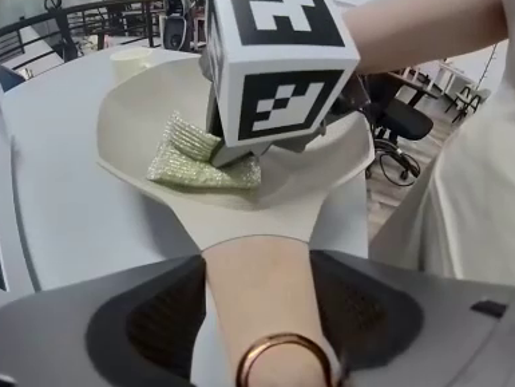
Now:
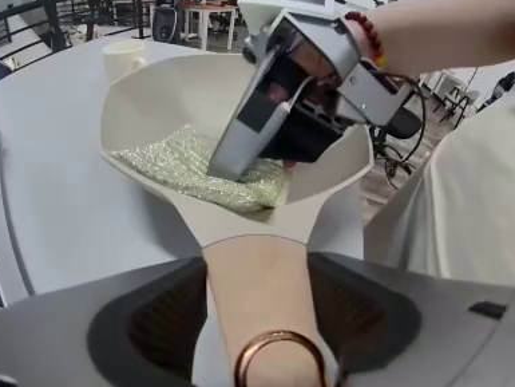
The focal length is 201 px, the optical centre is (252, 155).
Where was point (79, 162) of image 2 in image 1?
[87, 163]
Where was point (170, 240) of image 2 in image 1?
[170, 236]
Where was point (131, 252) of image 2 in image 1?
[132, 247]
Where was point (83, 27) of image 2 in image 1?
[94, 38]
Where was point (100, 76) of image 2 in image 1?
[110, 83]
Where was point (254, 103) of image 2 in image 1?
moved
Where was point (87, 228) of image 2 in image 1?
[91, 224]
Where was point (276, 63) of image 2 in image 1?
moved
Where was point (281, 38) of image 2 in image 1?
moved
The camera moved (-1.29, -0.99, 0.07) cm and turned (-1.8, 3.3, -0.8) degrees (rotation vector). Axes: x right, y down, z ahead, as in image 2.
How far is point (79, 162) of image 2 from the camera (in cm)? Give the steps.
In image 1: (87, 163)
Lens distortion: too large to triangulate
Depth by eye ~ 22.8 cm
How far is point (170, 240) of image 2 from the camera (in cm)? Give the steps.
In image 1: (170, 236)
Lens distortion: too large to triangulate
Depth by eye ~ 18.4 cm
